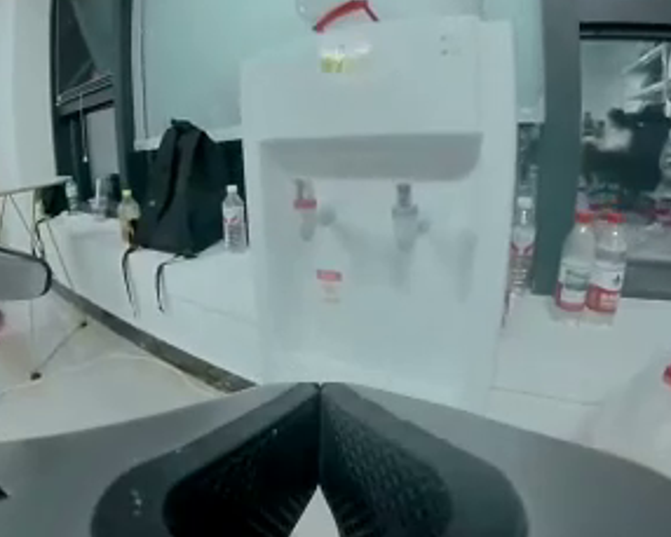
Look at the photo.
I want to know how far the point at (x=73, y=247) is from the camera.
140 cm
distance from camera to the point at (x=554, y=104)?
65 cm
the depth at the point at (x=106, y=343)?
130 cm
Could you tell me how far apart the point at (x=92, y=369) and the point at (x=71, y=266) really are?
62 cm
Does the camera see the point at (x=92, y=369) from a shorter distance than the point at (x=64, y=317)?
Yes
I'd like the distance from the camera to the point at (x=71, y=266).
146 cm
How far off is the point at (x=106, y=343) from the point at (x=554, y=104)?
170 cm
